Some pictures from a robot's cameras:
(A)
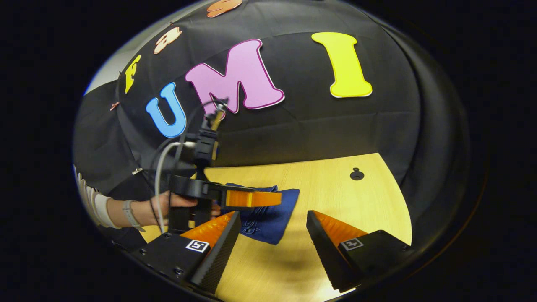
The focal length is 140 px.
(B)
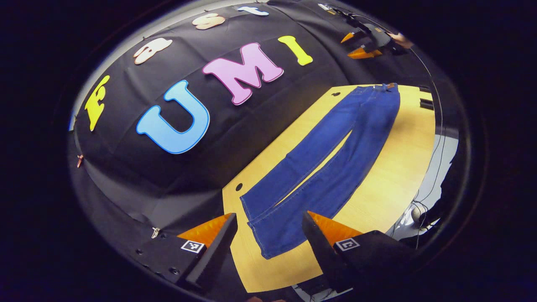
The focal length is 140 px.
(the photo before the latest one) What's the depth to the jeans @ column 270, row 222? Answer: approx. 337 millimetres
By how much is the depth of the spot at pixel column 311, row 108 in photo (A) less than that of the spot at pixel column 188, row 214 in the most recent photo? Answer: 204 millimetres
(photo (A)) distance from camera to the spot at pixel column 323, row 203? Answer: approx. 362 millimetres
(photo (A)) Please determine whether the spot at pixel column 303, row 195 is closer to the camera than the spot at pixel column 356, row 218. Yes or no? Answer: no
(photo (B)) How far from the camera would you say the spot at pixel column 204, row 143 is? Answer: approx. 604 millimetres
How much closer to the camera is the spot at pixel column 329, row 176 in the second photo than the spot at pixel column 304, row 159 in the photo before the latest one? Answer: 175 millimetres
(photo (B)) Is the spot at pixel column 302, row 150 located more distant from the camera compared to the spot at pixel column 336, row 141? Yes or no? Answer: yes
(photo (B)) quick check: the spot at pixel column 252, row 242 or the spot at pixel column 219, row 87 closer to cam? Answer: the spot at pixel column 252, row 242
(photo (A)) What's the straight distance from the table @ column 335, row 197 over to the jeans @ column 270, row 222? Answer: approx. 218 millimetres
